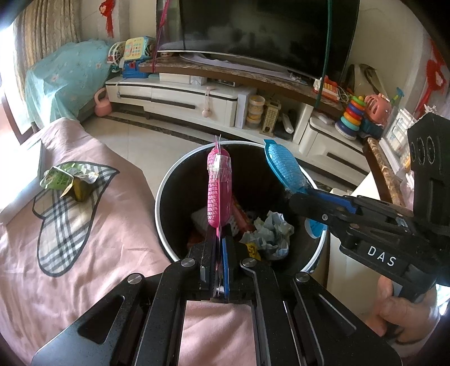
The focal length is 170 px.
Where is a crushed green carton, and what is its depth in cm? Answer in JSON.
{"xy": [67, 180], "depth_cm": 18.1}
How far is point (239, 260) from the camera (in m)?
0.084
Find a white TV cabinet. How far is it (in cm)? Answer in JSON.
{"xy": [197, 98], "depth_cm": 92.2}
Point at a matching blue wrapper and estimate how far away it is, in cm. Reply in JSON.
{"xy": [284, 169], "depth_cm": 14.5}
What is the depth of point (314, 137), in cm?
78.3
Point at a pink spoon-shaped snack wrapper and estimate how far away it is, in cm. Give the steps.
Location: (219, 191)
Opposite edges: (207, 188), (231, 188)
Size in pixels = 231 − 207 = 24 px
Actual size ≈ 1.5 cm
Distance from the camera = focal length × actual size / size in pixels = 170 × 1.5 / 24 = 10.6 cm
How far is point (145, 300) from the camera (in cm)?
6.1
